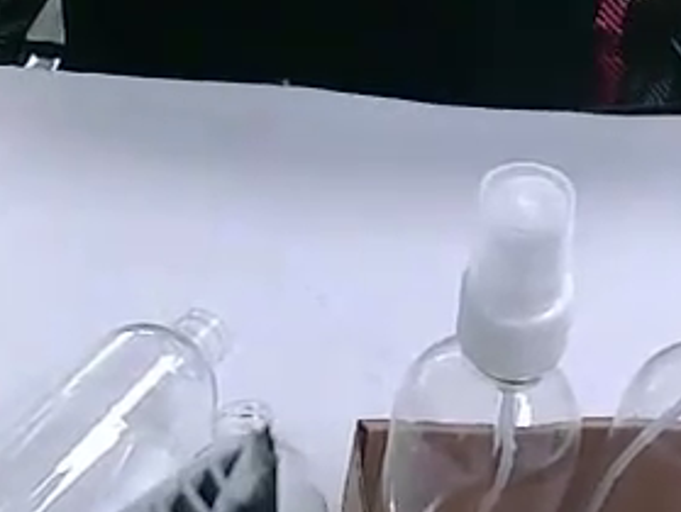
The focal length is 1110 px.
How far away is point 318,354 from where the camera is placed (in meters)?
0.317

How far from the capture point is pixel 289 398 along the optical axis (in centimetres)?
30.6

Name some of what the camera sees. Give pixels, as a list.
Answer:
- bare bottles (79, 430)

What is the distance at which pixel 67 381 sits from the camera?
29.5 cm

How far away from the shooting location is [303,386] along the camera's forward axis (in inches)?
12.16

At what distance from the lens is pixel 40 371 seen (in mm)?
295

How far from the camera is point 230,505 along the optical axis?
0.105 meters

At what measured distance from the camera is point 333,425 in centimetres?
30.2
